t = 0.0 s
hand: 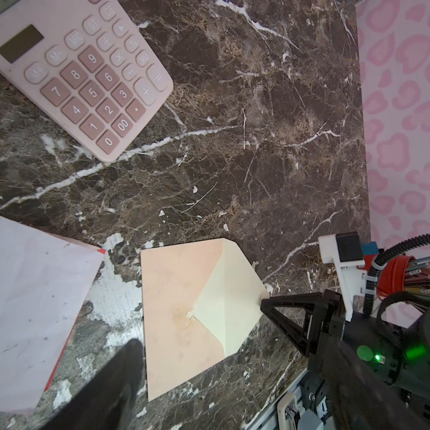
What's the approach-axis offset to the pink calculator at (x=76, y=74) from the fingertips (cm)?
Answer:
17.5 cm
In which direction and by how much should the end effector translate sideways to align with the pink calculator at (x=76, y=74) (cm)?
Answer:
13.1 cm left
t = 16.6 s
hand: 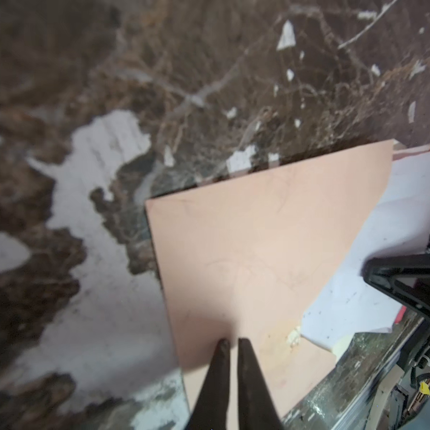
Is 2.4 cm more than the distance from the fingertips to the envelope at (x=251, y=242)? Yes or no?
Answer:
No
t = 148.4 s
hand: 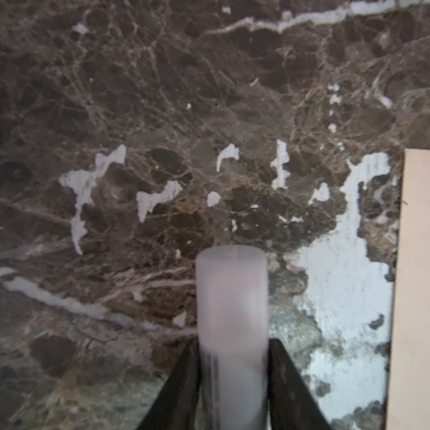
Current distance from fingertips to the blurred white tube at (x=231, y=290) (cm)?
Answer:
3.1 cm
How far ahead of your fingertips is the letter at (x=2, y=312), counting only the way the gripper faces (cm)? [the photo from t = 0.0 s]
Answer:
8.0 cm
